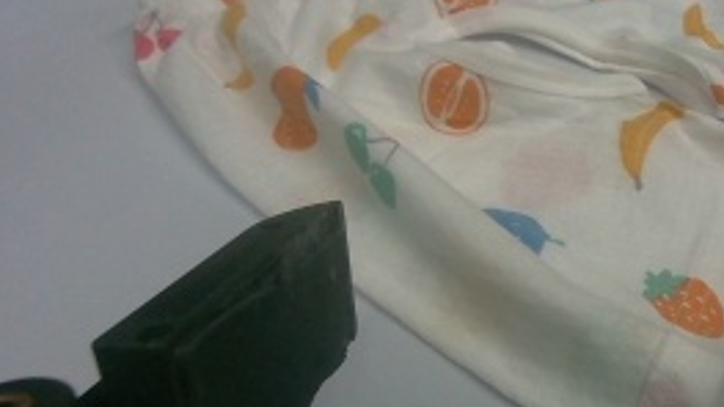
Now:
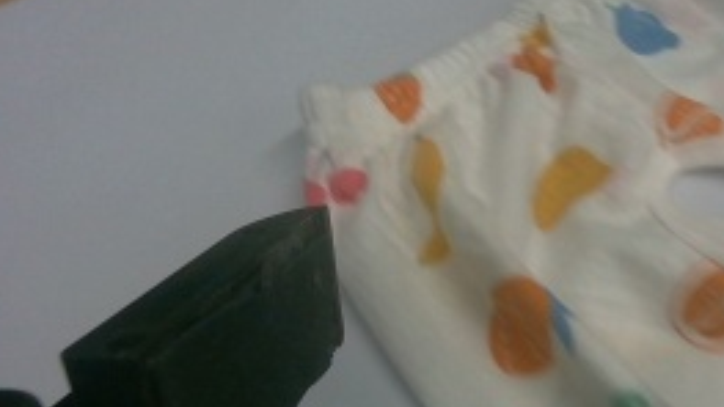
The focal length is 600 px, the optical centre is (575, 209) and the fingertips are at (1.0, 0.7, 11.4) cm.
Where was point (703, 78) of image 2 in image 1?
out of view
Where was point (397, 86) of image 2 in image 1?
out of view
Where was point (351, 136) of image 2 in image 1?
[178, 6]
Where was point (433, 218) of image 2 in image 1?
[243, 61]
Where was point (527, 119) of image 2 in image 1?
[330, 1]
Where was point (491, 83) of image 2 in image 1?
out of view
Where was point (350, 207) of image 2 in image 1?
[171, 49]
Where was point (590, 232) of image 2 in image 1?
[360, 55]
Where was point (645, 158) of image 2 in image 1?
[423, 20]
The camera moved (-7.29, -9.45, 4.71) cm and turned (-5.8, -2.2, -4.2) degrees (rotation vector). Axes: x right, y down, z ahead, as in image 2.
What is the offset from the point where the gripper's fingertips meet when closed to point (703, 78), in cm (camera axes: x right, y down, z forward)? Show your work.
In image 1: out of view, so can't triangulate
Estimated depth ≈ 24.3 cm
Right of the camera = (x − centre x) × depth ÷ focal length = (703 − 575) × 24.3 ÷ 600 = 5.2 cm
Down from the camera = (y − centre y) × depth ÷ focal length = (78 − 209) × 24.3 ÷ 600 = -5.3 cm
Offset = (right, down, depth) − fingertips = (5.2, -5.3, 24.3) − (1.0, 0.7, 11.4) = (4.2, -6.0, 12.9) cm
Between the fingers? no
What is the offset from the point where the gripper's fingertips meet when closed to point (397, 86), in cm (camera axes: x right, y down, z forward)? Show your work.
In image 1: out of view, so can't triangulate
Estimated depth ≈ 20.7 cm
Right of the camera = (x − centre x) × depth ÷ focal length = (397 − 575) × 20.7 ÷ 600 = -6.1 cm
Down from the camera = (y − centre y) × depth ÷ focal length = (86 − 209) × 20.7 ÷ 600 = -4.2 cm
Offset = (right, down, depth) − fingertips = (-6.1, -4.2, 20.7) − (1.0, 0.7, 11.4) = (-7.1, -4.9, 9.3) cm
Between the fingers? no
